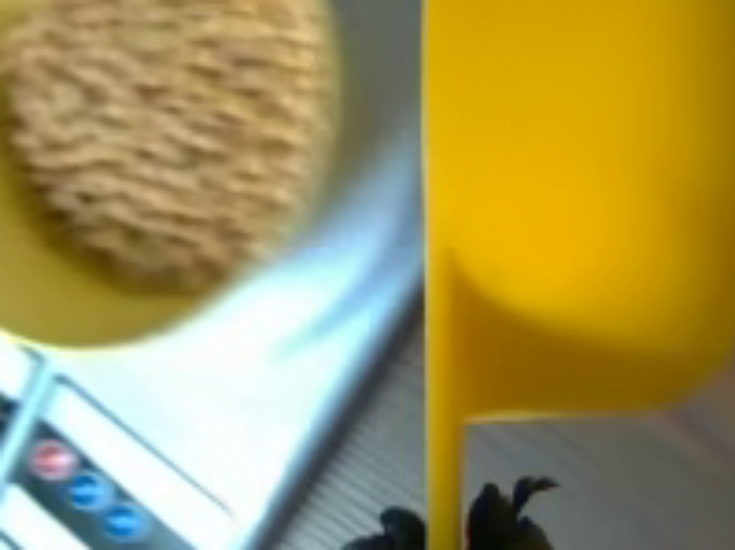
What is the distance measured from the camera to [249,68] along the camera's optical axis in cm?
29.6

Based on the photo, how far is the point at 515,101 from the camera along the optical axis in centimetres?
9.2

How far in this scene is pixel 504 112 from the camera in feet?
0.302

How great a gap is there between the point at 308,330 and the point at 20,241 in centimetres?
7.7

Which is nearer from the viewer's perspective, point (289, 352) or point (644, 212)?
point (644, 212)

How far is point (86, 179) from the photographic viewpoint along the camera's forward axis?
0.310m

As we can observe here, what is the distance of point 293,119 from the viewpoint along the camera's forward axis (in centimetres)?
29.3

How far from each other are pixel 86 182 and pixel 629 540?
0.554 feet

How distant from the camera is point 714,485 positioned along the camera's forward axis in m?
0.308

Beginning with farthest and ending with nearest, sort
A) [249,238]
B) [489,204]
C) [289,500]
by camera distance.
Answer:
[289,500] > [249,238] > [489,204]

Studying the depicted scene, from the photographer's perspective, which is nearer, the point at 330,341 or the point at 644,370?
the point at 644,370

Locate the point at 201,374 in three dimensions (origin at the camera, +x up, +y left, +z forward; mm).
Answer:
(-27, 45, 330)

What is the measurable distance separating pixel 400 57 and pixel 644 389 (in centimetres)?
20.4

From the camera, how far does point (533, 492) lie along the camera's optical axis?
32.2 cm

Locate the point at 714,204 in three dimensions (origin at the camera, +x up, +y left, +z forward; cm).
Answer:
(0.6, -2.8, 9.6)

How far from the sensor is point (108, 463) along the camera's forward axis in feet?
1.130

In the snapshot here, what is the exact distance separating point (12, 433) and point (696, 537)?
0.640ft

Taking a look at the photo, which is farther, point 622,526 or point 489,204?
point 622,526

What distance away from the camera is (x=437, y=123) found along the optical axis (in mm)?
92

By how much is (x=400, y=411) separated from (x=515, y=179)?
0.809 ft

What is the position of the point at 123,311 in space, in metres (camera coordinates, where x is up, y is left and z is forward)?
(-0.009, 0.059, 0.296)

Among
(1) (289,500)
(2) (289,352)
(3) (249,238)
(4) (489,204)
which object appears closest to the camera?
(4) (489,204)
